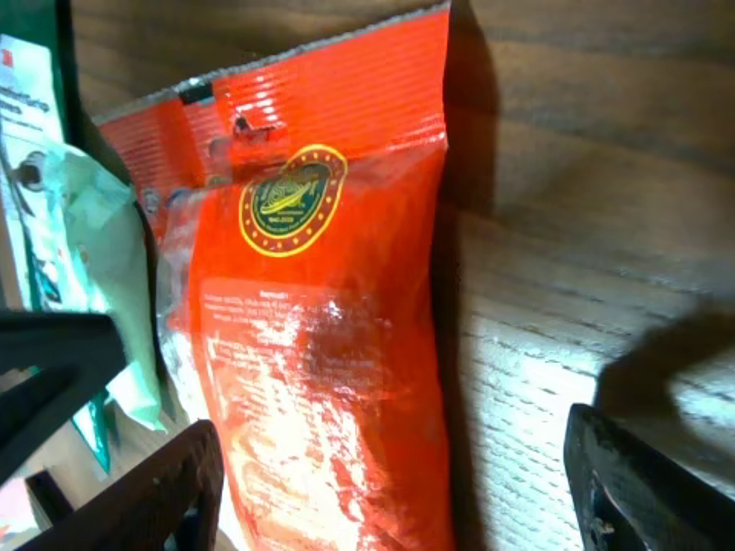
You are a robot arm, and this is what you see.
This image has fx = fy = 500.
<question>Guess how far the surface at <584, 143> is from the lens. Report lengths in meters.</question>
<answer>0.086</answer>
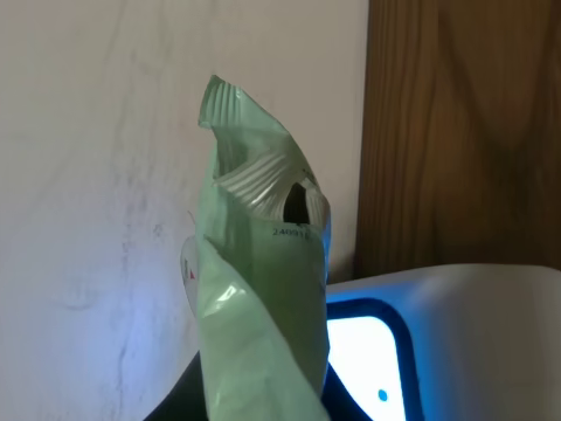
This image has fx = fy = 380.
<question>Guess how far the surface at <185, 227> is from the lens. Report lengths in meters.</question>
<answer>0.210</answer>
